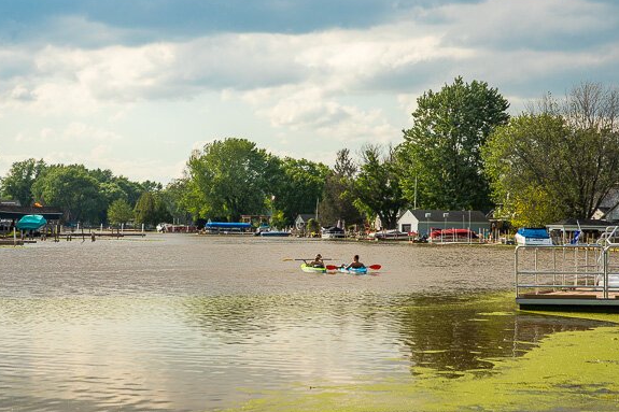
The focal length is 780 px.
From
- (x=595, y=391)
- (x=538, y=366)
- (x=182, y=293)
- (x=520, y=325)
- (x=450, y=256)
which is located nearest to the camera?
(x=595, y=391)

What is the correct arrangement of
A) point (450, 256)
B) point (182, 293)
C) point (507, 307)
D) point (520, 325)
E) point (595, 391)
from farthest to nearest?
point (450, 256)
point (182, 293)
point (507, 307)
point (520, 325)
point (595, 391)

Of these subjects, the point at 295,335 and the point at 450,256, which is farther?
the point at 450,256

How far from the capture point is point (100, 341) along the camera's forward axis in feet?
63.3

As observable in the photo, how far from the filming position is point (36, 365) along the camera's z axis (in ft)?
52.2

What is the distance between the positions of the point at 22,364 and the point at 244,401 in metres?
5.99

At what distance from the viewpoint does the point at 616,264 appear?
2232 inches

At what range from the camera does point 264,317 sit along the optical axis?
24758mm

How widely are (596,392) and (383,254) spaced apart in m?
66.8

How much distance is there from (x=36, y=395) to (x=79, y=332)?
7.94 meters

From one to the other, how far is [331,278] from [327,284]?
4.95 m

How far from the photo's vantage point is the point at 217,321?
23795mm

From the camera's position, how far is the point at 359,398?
12.8 m

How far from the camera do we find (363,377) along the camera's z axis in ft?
48.5

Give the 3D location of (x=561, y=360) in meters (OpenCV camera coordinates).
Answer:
(5.34, 3.29, 16.54)

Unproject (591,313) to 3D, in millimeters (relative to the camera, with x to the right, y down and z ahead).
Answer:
(9239, 3533, 25631)

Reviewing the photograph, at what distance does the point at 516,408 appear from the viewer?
474 inches

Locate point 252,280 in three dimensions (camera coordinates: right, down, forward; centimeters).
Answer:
(-313, 407, 4250)

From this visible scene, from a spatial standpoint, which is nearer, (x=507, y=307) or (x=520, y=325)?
(x=520, y=325)

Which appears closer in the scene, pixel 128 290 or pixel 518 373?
pixel 518 373

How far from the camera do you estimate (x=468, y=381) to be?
46.9 feet

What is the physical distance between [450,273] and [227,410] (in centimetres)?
3818

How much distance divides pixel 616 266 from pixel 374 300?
2880 centimetres
